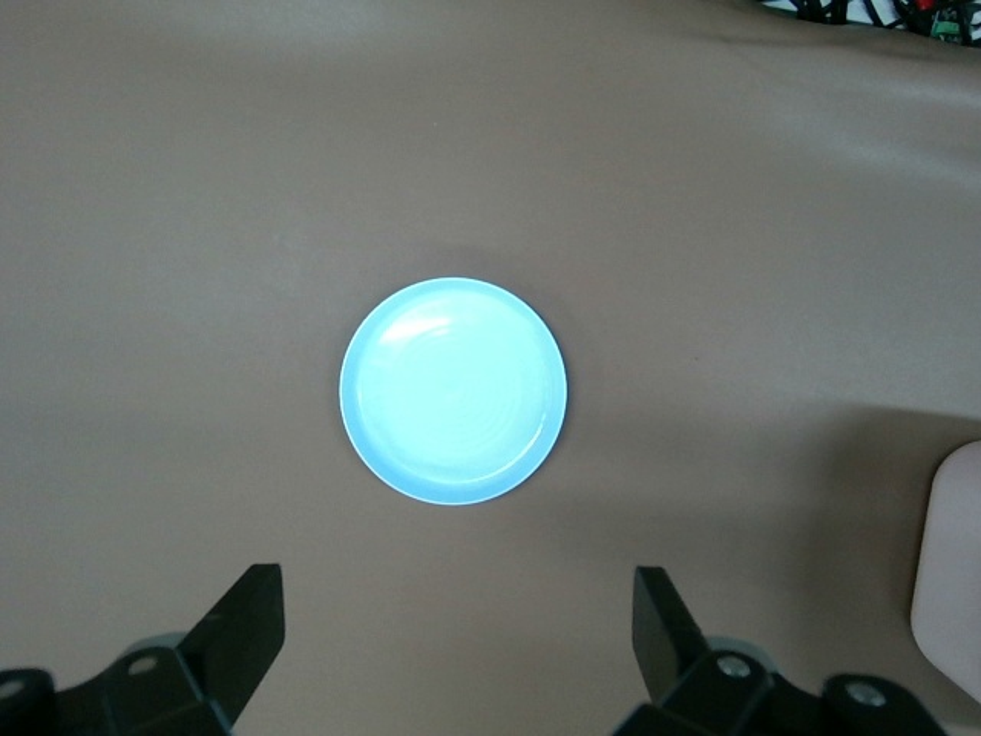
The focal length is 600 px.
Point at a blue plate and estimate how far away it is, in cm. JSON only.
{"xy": [452, 391], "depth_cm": 49.9}
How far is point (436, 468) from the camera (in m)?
0.501
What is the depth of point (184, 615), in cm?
51.2
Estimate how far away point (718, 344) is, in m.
0.498
